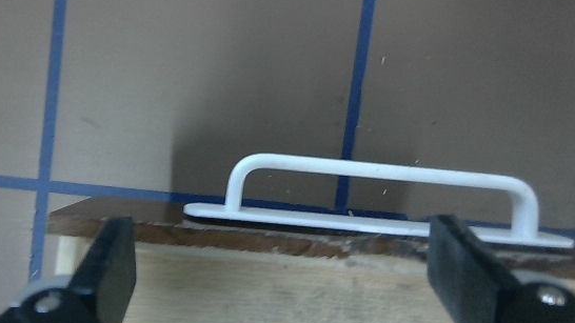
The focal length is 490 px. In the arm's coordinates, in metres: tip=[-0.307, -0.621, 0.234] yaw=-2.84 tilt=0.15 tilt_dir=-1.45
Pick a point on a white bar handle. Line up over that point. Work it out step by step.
White bar handle: pixel (524, 201)
Spot straight below the gripper: (268, 163)
Gap right in the image: about 0.137 m
Gap up in the image: about -0.024 m
Image right, in the arm's axes = (cos(yaw), sin(yaw)) = (cos(-2.84), sin(-2.84)) = (-0.955, -0.297)
Image up, in the arm's axes = (-sin(yaw), cos(yaw)) = (0.297, -0.955)
Move = gap right * image right + gap up * image up = 0.137 * (-0.955, -0.297) + (-0.024) * (0.297, -0.955) = (-0.138, -0.018) m
Target = tip + move = (-0.307, -0.621) + (-0.138, -0.018) = (-0.445, -0.639) m
Length of the move = sqrt((-0.138)^2 + (-0.018)^2) = 0.139 m
Lined up before moving (within 0.02 m)? 0.139 >= 0.02, so no
